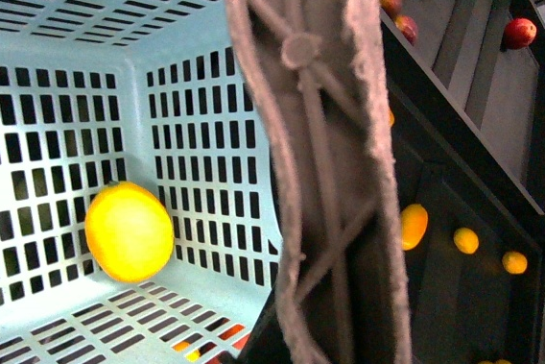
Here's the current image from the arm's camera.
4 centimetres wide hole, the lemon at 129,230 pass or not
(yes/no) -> No
